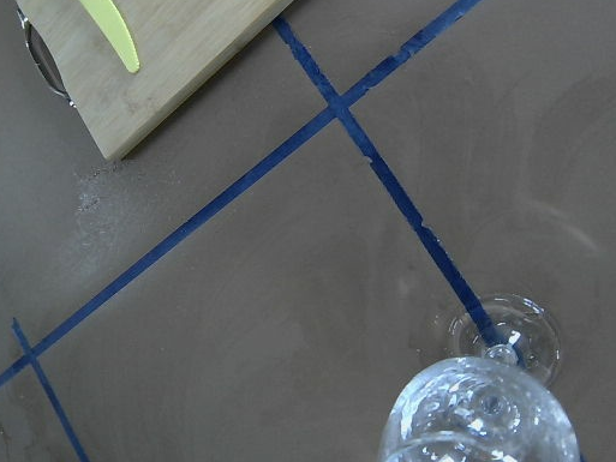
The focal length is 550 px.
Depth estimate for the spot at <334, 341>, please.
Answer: 0.420 metres.
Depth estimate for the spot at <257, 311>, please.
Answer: 0.443 metres.
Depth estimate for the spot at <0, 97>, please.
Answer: 0.532 metres.
